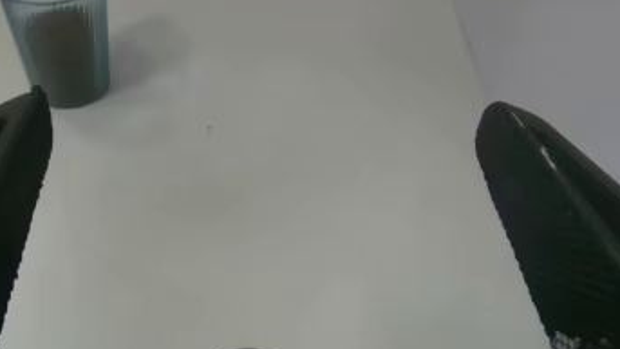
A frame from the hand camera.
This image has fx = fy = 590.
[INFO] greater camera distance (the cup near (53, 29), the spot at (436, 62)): spot at (436, 62)
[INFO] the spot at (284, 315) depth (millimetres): 378
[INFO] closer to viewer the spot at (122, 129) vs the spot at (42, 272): spot at (42, 272)
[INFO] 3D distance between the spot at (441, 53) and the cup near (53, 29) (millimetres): 373
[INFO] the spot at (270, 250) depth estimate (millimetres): 410
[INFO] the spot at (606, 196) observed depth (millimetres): 102
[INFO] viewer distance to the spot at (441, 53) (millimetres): 603
